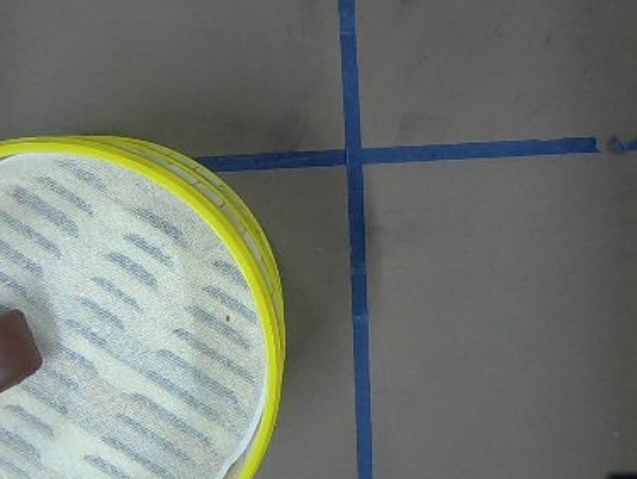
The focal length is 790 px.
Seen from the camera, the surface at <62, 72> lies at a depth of 18.9 inches.
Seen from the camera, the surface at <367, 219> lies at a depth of 19.7 inches.
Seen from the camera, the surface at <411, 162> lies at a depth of 19.5 inches.
